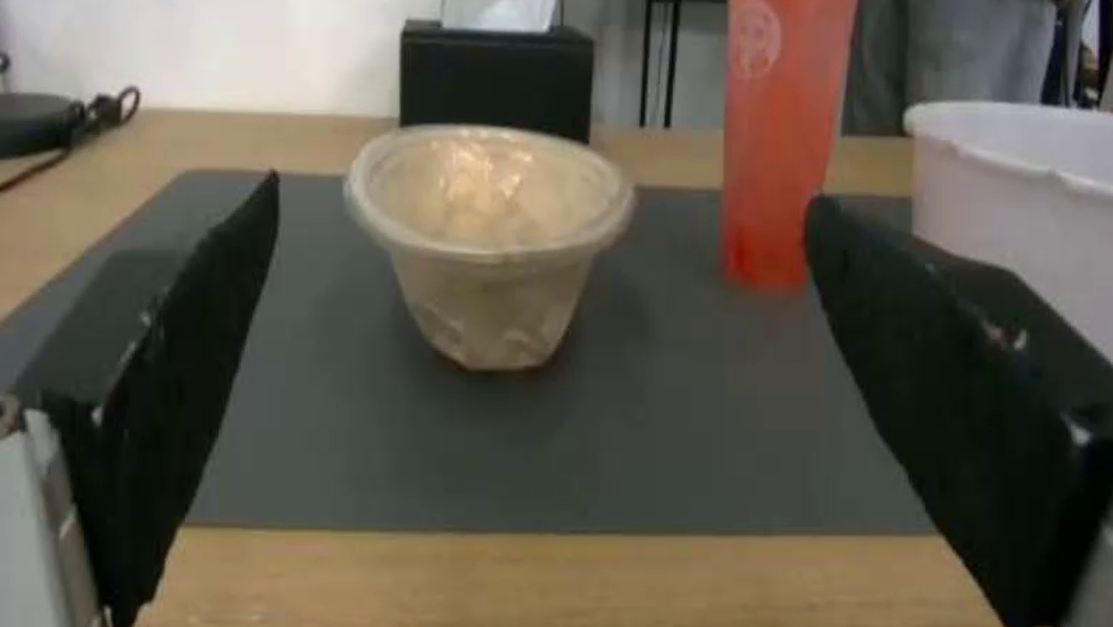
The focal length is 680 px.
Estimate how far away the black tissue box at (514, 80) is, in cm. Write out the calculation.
Actual span ≈ 19.5 cm
Edge pixels: (400, 74), (592, 85)
Apparent span = √((592 − 400)² + (85 − 74)²) = 192 px
Depth = focal length × actual span / apparent span = 680 × 19.5 / 192 = 69.1 cm
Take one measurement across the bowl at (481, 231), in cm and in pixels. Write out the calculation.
Actual span ≈ 13.4 cm
Edge pixels: (356, 159), (582, 289)
Apparent span = √((582 − 356)² + (289 − 159)²) = 261 px
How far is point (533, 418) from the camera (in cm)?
32.2
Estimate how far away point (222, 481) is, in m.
0.278
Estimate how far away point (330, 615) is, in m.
0.231
